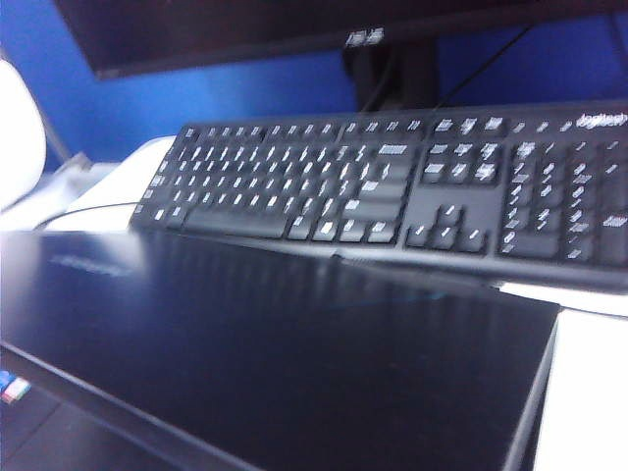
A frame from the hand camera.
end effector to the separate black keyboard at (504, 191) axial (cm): 23.5
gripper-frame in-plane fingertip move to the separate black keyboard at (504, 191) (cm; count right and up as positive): +13.9, -6.2
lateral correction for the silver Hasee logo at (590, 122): right
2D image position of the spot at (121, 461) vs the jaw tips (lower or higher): lower
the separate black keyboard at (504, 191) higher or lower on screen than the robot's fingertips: higher
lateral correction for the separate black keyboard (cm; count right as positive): +13.9
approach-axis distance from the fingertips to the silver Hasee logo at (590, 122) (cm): 26.8
